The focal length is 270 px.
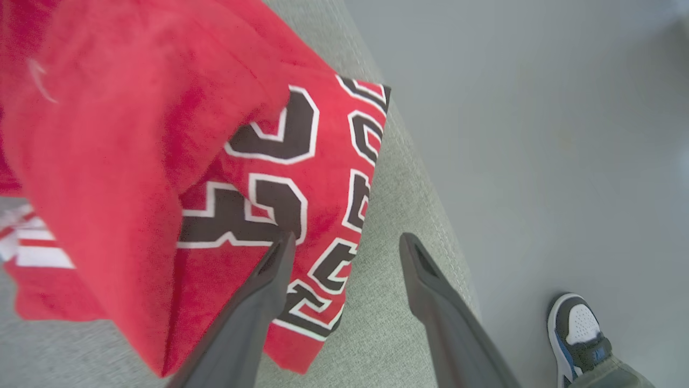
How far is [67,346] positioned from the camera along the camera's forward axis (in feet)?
0.419

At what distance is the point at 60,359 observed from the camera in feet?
0.417
